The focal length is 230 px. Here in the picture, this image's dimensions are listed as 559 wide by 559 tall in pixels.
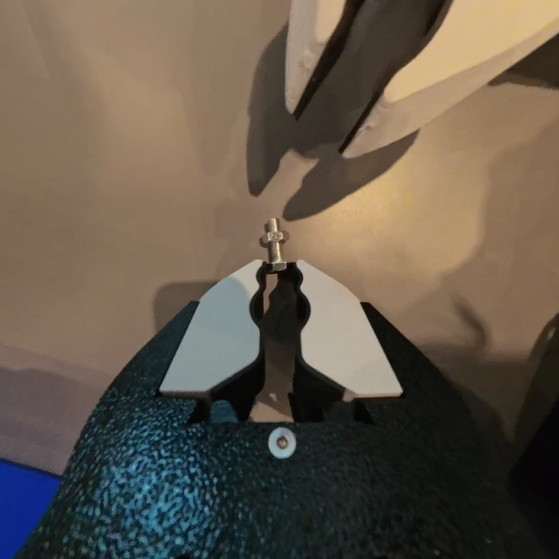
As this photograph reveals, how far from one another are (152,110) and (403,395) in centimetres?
18.5

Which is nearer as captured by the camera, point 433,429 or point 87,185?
point 433,429

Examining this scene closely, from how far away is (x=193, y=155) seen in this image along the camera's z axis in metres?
0.141

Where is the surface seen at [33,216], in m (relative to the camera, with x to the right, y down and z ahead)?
(-0.152, -0.039, 0.145)

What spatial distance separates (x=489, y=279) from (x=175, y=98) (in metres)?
0.220

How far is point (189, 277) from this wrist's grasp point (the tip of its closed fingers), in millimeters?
59

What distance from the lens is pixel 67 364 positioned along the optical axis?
0.512ft

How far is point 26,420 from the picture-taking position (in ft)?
0.526

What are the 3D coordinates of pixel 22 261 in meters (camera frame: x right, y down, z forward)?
(-0.162, -0.012, 0.148)

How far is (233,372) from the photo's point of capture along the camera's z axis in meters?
0.068

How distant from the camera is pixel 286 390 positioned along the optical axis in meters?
0.157

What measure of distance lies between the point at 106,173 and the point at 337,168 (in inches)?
5.51

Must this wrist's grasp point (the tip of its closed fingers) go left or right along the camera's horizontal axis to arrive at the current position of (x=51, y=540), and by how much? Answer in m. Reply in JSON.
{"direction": "left", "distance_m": 0.039}

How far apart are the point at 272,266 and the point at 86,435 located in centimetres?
10.2

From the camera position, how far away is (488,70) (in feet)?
0.200

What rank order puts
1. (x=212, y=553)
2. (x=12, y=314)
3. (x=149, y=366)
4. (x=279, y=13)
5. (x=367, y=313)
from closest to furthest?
(x=212, y=553)
(x=149, y=366)
(x=367, y=313)
(x=279, y=13)
(x=12, y=314)

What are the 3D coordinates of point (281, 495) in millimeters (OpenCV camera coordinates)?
(0, 39, 43)

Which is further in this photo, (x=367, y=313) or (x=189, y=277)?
(x=189, y=277)

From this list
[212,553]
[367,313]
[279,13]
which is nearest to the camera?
[212,553]

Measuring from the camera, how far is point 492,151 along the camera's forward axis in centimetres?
13.9

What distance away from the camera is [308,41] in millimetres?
65

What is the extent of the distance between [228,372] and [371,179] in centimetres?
13.4

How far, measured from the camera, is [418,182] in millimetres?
142

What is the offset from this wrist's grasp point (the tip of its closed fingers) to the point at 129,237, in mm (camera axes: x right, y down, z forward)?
(-94, -18, 3)

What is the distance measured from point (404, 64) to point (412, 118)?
14 mm

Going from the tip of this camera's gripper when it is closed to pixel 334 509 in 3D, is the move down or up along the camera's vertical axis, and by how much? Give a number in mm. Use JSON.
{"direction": "down", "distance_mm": 49}

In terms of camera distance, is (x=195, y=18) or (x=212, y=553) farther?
(x=195, y=18)
